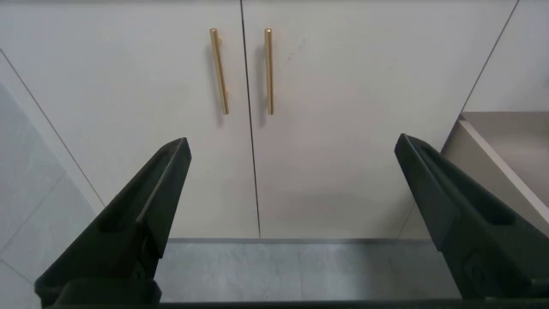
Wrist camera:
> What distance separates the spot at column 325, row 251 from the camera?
About 826mm.
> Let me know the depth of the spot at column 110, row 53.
About 418mm.
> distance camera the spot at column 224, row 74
About 432mm.
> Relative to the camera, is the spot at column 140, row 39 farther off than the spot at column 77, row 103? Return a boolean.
False
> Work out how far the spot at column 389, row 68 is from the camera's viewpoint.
About 420mm.
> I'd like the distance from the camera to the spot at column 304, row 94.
About 452mm.
